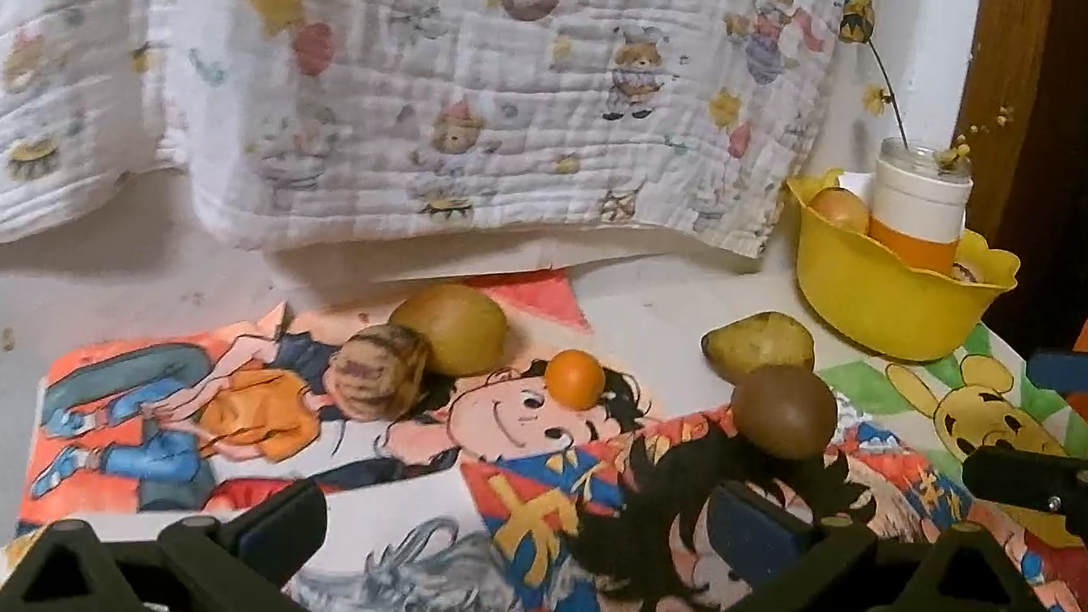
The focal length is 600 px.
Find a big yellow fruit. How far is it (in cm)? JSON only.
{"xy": [460, 322], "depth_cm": 34.1}
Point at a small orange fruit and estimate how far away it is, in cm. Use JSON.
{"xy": [576, 376], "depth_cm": 33.9}
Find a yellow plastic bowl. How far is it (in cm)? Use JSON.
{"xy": [898, 310], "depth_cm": 37.5}
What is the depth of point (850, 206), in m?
0.412
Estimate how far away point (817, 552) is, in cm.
8.5
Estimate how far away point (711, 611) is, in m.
0.237
